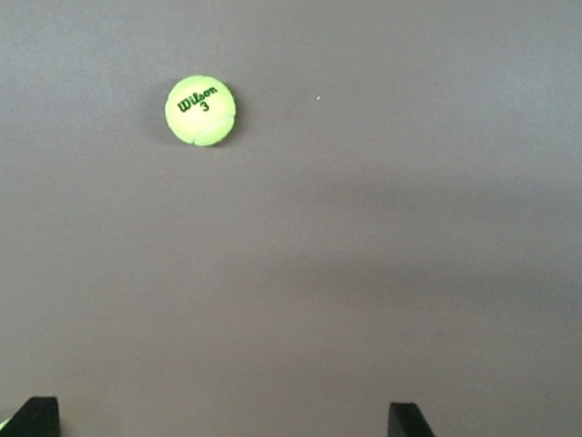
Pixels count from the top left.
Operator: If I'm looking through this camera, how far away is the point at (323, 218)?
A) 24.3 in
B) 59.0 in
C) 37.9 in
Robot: A)
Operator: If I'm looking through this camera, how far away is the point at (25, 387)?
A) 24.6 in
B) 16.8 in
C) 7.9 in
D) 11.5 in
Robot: A)
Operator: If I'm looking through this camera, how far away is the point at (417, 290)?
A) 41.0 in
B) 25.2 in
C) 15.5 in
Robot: B)
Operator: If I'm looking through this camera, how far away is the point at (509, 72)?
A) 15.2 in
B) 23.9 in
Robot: B)
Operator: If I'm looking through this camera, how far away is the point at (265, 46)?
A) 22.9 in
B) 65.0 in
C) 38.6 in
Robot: A)
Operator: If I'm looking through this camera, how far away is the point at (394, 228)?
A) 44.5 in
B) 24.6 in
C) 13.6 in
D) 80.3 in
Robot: B)
